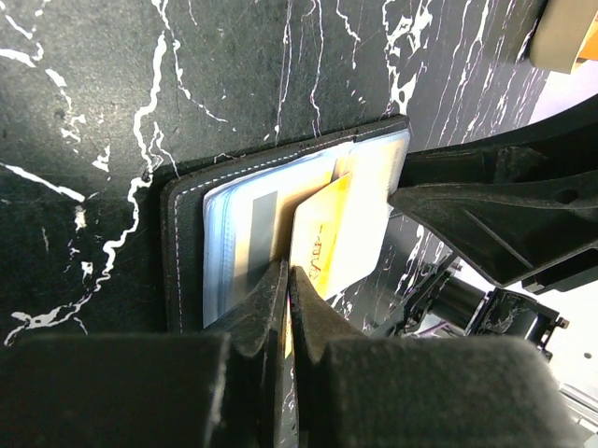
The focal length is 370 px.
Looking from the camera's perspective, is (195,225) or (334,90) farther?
(334,90)

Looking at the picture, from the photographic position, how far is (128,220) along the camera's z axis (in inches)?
3.88

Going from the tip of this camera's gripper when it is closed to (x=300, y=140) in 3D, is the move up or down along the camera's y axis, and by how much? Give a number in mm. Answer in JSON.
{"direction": "up", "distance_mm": 52}

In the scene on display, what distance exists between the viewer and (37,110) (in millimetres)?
72

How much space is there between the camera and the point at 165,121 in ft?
0.310

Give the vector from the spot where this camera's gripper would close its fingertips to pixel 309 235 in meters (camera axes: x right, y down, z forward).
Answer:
(0.009, -0.015, 0.008)

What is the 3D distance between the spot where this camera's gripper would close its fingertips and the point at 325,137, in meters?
0.058

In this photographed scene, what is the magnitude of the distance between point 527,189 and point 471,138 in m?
0.196

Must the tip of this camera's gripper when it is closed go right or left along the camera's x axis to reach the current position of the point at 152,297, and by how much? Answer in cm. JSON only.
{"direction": "left", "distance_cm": 4.3}

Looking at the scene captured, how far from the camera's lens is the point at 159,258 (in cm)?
11.2

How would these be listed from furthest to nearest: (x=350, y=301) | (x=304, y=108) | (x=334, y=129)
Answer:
1. (x=350, y=301)
2. (x=334, y=129)
3. (x=304, y=108)

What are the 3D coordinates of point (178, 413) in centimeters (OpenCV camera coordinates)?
(-0.9, 1.6, 3.0)

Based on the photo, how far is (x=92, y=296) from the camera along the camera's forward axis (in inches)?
3.93

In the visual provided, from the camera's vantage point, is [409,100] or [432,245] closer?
[409,100]

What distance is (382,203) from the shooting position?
20.6 cm

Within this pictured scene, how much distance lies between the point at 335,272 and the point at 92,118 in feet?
0.476

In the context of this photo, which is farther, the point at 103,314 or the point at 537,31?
the point at 537,31

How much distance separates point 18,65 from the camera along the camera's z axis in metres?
0.067

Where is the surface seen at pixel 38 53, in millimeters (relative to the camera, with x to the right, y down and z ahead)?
(-48, -33, 68)

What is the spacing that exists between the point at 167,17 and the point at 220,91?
24 mm

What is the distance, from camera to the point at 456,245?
0.205 m

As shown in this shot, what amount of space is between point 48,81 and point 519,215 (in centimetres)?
19.6

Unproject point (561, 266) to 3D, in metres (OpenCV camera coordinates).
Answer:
(0.142, 0.021, 0.191)

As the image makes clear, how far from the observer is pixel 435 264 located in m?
0.478

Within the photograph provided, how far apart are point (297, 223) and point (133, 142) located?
0.234 feet

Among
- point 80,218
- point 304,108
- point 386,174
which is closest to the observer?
point 80,218

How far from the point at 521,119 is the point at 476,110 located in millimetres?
269
